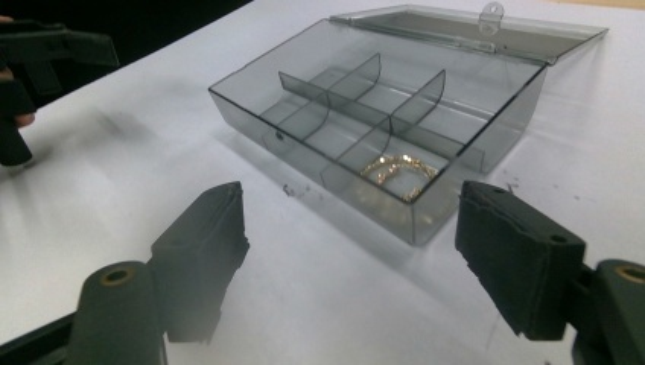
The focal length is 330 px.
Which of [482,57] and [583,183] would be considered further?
[482,57]

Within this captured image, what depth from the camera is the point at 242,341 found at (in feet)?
0.508

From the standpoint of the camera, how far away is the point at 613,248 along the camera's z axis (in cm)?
14.6

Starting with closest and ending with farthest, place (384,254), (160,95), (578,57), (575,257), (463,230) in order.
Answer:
(575,257), (463,230), (384,254), (578,57), (160,95)

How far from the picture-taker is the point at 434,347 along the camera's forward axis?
0.135 metres

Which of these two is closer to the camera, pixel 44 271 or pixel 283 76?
pixel 44 271

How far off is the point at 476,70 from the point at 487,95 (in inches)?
0.68

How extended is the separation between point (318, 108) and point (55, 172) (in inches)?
9.75

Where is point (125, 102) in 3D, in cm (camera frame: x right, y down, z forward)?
(-21.7, -8.8, 36.4)

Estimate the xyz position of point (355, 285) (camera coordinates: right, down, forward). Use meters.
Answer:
(0.016, 0.050, 0.161)

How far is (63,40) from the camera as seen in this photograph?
275 mm

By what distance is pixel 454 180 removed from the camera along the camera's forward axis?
15.2 centimetres

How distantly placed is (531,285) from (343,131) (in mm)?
183

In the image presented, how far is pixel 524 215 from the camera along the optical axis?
0.246 feet

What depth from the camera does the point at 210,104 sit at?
31.9 cm

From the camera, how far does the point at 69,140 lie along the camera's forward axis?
1.091 feet

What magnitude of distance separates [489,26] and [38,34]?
1.257 ft
